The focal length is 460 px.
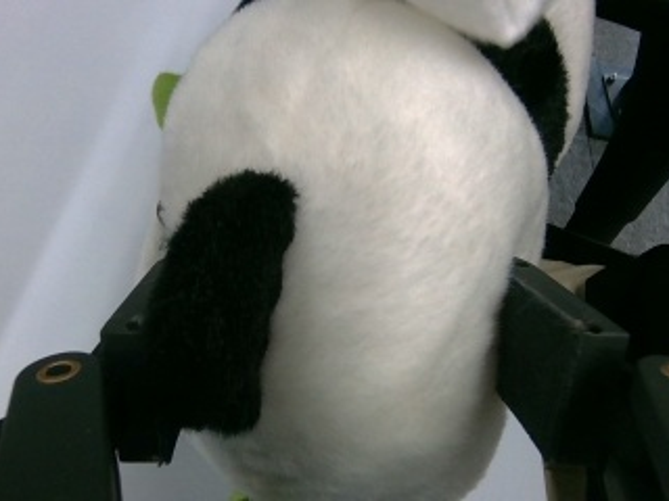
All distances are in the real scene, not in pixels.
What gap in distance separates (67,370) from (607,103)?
150.3 cm

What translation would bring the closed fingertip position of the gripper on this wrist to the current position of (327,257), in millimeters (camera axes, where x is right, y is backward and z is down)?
(-2, 41, -6)

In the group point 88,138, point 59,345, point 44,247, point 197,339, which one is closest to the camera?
point 197,339

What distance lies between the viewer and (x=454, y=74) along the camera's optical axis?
7.6 cm

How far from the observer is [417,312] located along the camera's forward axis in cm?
7.4

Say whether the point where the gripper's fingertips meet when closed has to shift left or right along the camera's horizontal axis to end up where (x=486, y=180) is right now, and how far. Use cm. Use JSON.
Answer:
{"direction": "right", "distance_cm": 2.4}

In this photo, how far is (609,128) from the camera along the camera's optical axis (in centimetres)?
123.8

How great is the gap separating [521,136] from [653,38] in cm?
34.0

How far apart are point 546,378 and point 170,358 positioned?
0.193ft

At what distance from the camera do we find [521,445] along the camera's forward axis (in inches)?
8.03

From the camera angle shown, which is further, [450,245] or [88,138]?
[88,138]

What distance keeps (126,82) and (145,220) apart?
0.102 m

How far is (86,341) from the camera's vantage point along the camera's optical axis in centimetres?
19.6

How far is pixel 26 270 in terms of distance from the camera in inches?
8.20

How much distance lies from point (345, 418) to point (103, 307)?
0.553 feet

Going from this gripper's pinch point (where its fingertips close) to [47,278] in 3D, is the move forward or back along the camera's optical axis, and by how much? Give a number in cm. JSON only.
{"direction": "forward", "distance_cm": 9.4}

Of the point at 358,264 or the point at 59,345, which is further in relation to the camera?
the point at 59,345

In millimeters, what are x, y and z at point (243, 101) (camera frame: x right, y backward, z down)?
(-15, -75, -25)

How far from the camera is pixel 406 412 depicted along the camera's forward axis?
0.078 m

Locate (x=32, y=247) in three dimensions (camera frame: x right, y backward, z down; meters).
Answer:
(-0.151, -0.214, -0.002)

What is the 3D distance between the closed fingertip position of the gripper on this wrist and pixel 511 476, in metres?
0.142

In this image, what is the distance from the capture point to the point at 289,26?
77 mm

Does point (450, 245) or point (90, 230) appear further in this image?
point (90, 230)

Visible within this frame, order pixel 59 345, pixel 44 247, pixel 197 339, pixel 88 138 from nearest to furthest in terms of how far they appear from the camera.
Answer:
pixel 197 339 < pixel 59 345 < pixel 44 247 < pixel 88 138

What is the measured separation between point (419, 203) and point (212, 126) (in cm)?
3.7

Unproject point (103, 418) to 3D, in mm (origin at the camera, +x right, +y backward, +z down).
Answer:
(-29, -55, 21)

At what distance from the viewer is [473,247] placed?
77 mm
